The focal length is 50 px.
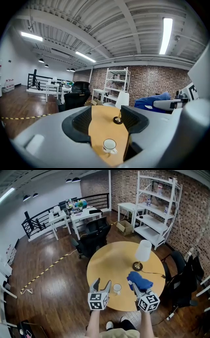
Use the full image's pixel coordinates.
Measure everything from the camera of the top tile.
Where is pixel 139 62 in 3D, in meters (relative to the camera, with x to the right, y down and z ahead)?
(1.627, -0.947, 2.009)

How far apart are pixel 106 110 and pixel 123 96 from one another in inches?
17.63

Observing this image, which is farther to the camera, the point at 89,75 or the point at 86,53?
the point at 89,75

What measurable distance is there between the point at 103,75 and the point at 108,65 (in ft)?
2.41

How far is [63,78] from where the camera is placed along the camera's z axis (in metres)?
4.07

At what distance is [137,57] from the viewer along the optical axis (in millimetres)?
1802

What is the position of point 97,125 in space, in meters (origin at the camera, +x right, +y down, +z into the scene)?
(-0.083, 0.443, 0.419)

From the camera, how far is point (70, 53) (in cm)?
228.5

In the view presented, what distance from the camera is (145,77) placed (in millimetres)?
1860

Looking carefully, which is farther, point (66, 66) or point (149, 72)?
point (66, 66)

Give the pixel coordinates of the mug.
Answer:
[109,146]

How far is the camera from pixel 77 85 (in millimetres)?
686

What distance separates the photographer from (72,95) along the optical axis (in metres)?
0.66

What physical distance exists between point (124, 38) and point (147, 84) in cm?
207.1

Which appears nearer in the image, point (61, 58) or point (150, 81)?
point (150, 81)

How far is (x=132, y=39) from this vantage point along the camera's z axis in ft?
4.32

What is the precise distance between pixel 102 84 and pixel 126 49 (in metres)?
2.41

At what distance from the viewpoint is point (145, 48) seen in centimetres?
149.8
